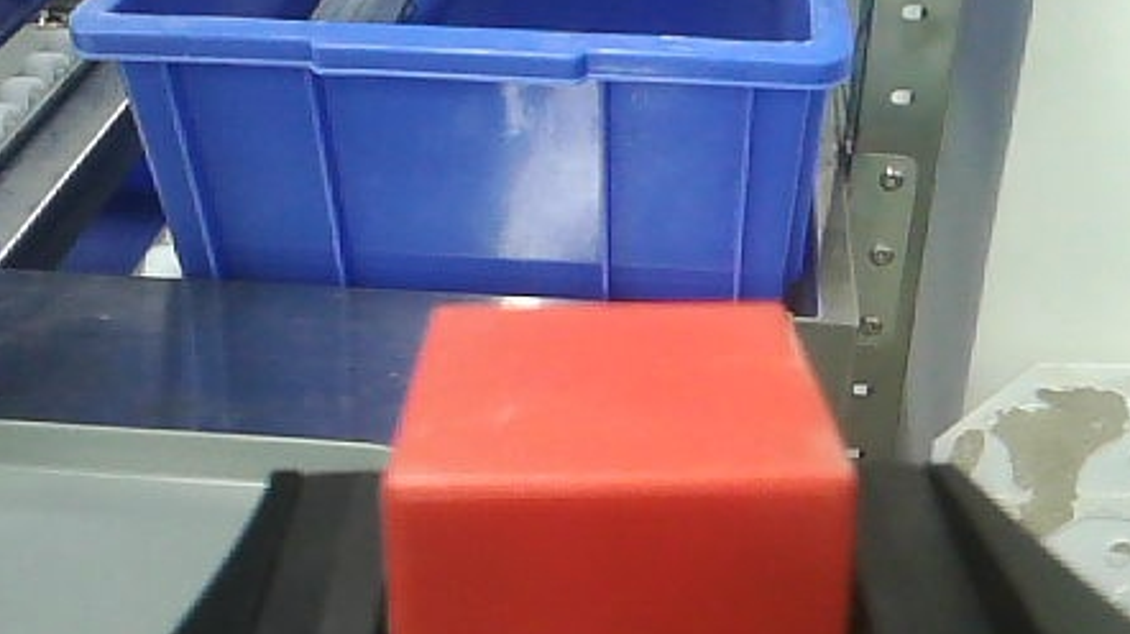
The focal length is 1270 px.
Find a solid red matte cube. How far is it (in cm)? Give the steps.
Position in the image: (619, 481)
Edge pixels: (389, 581), (850, 581)
Span in the image = 850 − 389 = 461 px
Physical span ≈ 3.2 cm
Depth = focal length × physical span / span in the image = 1270 × 3.2 / 461 = 8.8 cm
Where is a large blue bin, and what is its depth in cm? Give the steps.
Position in the image: (586, 118)
Edge pixels: (78, 14), (850, 30)
Span in the image = √((850 − 78)² + (30 − 14)²) = 772 px
Physical span ≈ 34.6 cm
Depth = focal length × physical span / span in the image = 1270 × 34.6 / 772 = 56.9 cm
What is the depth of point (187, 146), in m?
0.605
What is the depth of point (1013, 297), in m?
0.837
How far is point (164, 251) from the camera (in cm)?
72.0
